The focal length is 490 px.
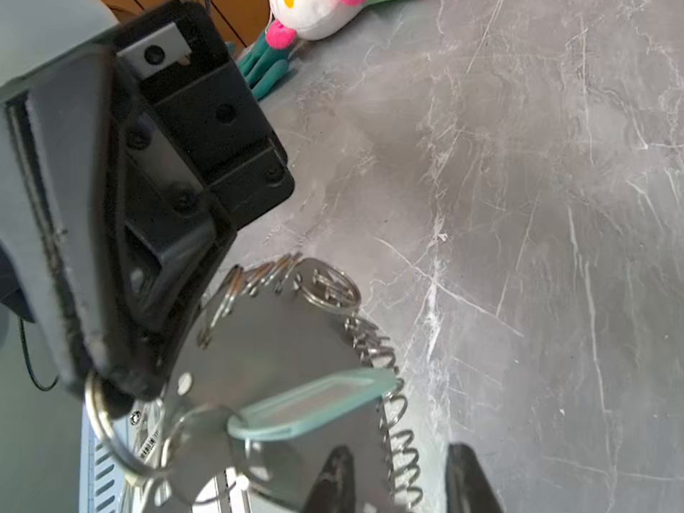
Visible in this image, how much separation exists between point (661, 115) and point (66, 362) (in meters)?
0.365

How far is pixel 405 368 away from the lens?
0.330 metres

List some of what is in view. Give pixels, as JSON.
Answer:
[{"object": "tagged key", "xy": [307, 406]}]

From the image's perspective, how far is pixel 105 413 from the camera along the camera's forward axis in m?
0.096

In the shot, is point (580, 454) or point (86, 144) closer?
point (86, 144)

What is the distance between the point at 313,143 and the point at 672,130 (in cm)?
30.7

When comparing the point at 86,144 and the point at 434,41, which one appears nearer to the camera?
the point at 86,144

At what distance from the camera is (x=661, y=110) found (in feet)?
1.019

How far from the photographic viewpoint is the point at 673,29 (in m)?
0.331

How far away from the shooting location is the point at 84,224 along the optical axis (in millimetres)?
105

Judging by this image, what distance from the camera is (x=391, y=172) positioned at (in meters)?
0.410

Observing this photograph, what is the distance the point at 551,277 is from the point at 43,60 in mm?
281

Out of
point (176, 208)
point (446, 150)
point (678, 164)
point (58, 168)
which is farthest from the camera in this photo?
point (446, 150)

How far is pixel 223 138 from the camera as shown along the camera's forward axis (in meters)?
0.162

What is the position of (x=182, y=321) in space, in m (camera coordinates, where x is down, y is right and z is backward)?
(0.013, -0.037, -0.123)

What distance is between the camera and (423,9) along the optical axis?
19.18 inches

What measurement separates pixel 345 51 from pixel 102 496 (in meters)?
0.431

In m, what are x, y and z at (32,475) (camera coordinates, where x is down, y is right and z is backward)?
(0.163, -0.249, -0.456)
